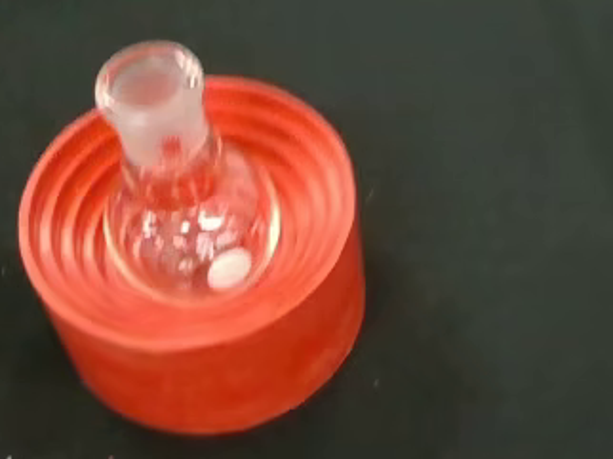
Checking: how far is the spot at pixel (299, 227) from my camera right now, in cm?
32.4cm
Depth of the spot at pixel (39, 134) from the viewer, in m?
0.402m
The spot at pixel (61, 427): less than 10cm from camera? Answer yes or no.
No
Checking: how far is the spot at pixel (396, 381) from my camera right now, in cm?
33.4cm
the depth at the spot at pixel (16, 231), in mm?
377mm
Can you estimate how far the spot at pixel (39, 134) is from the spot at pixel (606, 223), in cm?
19.2cm
